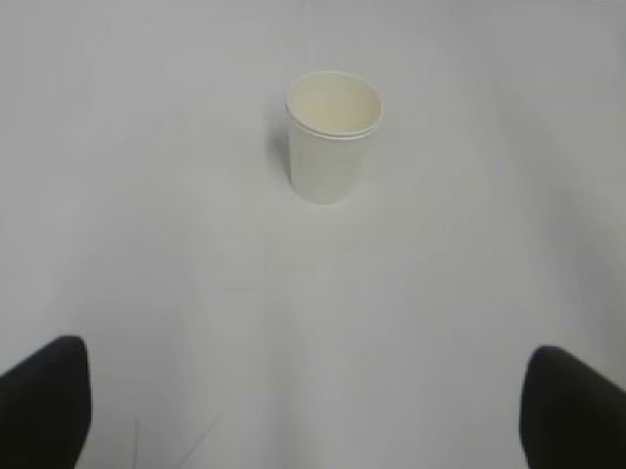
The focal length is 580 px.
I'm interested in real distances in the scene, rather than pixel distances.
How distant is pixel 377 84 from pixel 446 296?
243mm

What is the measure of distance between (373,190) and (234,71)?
0.635 feet

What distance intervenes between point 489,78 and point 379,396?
0.364 metres

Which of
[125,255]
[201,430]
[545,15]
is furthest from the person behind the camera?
[545,15]

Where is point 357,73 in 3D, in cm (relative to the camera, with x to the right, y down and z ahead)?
(4.4, -15.8, 56.4)

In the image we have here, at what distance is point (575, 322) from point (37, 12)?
56.5 centimetres

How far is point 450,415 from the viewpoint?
1.143 ft

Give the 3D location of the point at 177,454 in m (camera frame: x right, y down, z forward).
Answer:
(-0.074, 0.119, 0.319)

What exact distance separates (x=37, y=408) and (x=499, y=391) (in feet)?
1.035

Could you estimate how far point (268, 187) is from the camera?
45.2cm

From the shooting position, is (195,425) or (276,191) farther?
(276,191)

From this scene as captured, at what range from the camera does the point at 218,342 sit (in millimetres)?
363

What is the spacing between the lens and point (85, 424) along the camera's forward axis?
4.64 inches

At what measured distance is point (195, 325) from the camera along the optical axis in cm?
36.9

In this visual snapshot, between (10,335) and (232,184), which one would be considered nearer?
(10,335)

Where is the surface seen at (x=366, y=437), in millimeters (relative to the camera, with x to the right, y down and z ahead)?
(30, 115, 335)

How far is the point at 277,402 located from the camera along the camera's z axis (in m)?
0.343

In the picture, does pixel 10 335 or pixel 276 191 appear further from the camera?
pixel 276 191

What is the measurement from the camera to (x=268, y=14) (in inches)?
24.40

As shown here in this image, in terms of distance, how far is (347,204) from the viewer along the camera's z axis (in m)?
0.448

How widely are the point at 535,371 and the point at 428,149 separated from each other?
401 mm

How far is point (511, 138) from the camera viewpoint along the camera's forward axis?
1.700ft

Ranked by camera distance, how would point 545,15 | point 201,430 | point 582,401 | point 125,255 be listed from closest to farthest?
point 582,401 → point 201,430 → point 125,255 → point 545,15
